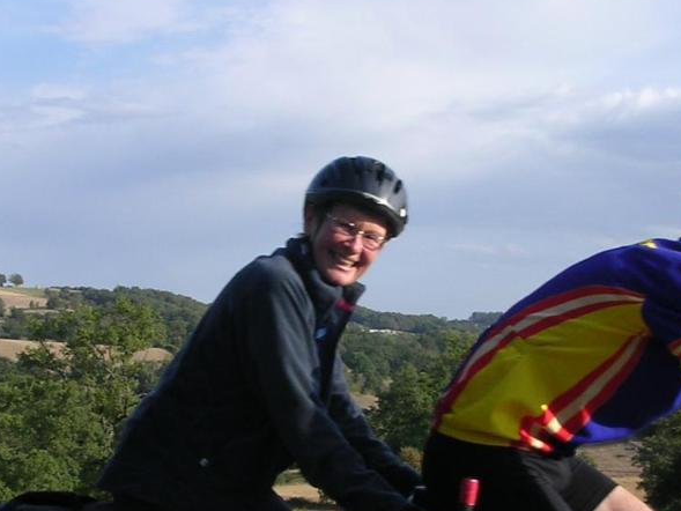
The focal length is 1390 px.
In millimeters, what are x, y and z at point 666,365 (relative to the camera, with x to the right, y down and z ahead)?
(781, 265, 3332)

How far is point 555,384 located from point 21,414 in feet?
184

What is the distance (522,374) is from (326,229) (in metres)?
0.63

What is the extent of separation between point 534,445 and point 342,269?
0.67 meters

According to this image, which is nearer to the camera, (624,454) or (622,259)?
(622,259)

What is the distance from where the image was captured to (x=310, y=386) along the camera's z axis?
3395 mm

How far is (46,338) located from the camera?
61.5 m

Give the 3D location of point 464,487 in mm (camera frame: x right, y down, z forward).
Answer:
(284, 532, 3175)

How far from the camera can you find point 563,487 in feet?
11.3

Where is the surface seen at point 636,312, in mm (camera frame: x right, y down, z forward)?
(690, 134, 3248)

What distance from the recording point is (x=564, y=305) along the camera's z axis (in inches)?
132

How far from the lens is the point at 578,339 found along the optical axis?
3303 millimetres

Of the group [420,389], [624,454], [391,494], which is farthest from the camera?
[624,454]

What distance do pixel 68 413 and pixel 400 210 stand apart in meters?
54.2

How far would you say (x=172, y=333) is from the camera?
69987 mm

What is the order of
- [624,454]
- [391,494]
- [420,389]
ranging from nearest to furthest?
[391,494], [420,389], [624,454]

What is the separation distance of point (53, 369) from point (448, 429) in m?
57.9

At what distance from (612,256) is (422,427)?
47.7 meters

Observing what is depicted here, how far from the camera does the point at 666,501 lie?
45655 millimetres

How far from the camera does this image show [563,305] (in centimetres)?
335

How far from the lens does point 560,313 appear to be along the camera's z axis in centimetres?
335

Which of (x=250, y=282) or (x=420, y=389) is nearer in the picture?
(x=250, y=282)

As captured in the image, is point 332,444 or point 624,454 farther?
point 624,454
